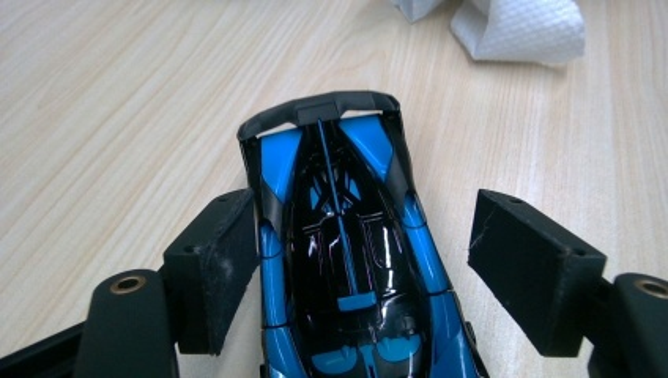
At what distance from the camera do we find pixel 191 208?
16.3cm

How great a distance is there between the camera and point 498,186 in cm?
15.7

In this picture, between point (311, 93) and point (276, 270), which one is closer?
point (276, 270)

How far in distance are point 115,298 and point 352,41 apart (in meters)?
0.200

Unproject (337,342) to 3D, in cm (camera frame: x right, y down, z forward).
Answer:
(0.1, 4.7, 10.5)

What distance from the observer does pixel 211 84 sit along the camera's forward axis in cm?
20.7

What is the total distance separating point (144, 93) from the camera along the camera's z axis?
0.684 feet

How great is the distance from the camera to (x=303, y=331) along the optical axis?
0.356ft

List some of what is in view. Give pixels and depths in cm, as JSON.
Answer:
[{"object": "car", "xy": [347, 237], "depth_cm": 11.9}]

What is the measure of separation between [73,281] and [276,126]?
113 mm

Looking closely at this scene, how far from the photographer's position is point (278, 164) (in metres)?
0.135

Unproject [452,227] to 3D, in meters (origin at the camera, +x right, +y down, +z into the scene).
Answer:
(0.052, 0.017, 0.148)

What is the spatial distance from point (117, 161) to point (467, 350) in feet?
0.614

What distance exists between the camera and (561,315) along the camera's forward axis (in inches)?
2.54

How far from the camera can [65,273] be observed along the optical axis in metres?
0.152

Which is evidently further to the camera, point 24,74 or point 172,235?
point 24,74

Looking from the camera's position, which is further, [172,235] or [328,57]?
[328,57]

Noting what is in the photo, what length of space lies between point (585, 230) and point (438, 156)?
0.068 meters
